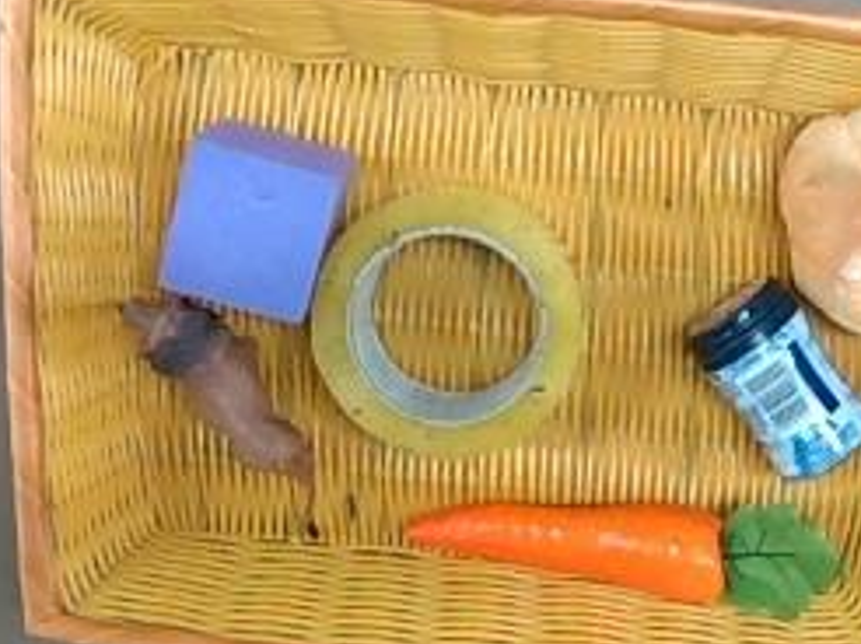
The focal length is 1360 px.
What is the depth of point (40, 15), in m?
0.509
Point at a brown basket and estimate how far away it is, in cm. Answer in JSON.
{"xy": [635, 120], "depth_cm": 58.0}
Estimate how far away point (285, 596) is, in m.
0.599
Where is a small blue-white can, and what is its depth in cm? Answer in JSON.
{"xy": [761, 355], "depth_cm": 56.0}
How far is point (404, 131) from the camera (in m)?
0.583
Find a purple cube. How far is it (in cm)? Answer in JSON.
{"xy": [264, 197], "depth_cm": 52.8}
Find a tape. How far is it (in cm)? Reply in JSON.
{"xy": [404, 411], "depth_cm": 57.6}
